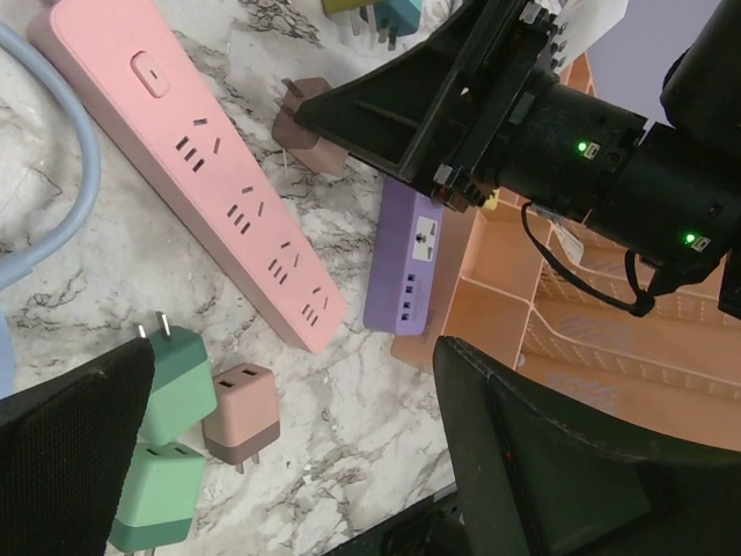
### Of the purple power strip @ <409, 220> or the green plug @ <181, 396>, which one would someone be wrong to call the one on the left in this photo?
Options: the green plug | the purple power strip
the purple power strip

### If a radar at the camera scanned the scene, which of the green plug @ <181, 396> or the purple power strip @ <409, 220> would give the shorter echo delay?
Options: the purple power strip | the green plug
the green plug

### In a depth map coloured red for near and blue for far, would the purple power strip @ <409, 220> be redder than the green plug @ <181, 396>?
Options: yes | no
no

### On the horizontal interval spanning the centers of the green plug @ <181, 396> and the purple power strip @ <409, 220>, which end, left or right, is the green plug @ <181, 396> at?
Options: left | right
left

